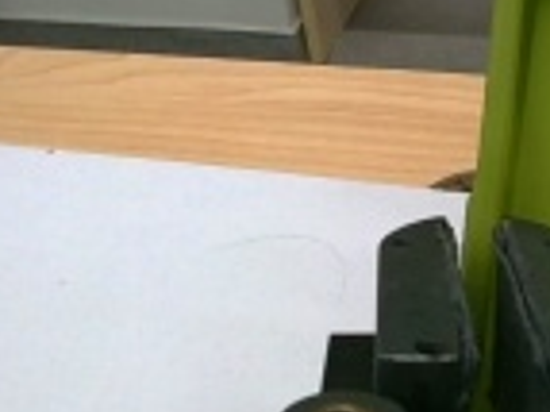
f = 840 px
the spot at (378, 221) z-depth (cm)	24.6
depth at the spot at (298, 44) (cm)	150.8
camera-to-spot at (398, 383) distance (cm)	7.5
